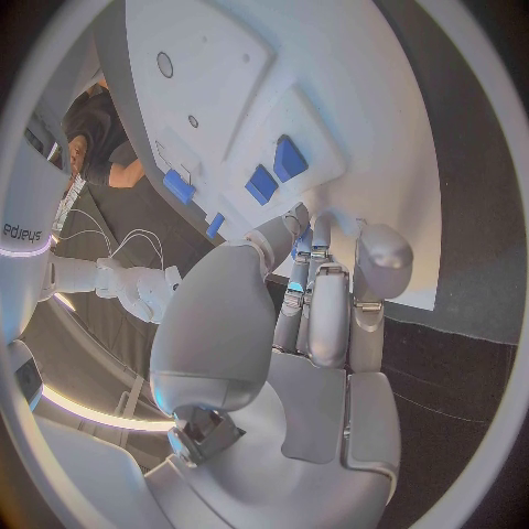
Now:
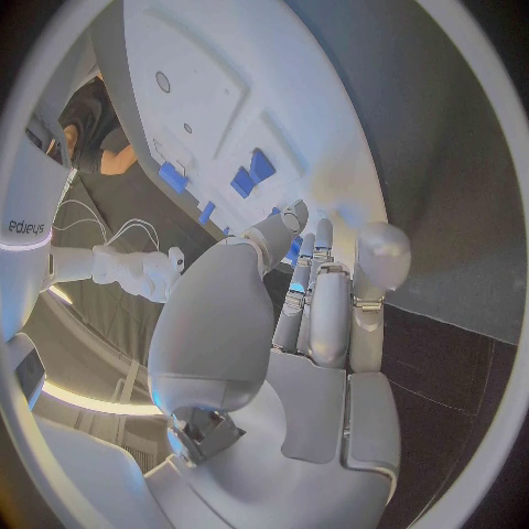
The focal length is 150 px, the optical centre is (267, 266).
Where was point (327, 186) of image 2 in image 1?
[374, 188]
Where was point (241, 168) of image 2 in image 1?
[260, 166]
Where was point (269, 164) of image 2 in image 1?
[300, 157]
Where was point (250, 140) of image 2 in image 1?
[275, 126]
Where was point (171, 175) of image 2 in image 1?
[176, 184]
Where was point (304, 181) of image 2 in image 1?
[344, 181]
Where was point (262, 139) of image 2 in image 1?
[293, 122]
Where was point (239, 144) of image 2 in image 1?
[259, 133]
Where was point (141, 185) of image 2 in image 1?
[149, 199]
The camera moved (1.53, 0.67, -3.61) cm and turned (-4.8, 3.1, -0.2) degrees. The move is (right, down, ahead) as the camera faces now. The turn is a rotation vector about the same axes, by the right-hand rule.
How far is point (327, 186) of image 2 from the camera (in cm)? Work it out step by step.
In image 1: (374, 188)
Lens distortion: too large to triangulate
Estimated depth ≈ 11.5 cm
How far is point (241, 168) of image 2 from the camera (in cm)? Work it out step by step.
In image 1: (260, 166)
Lens distortion: too large to triangulate
Estimated depth ≈ 14.3 cm
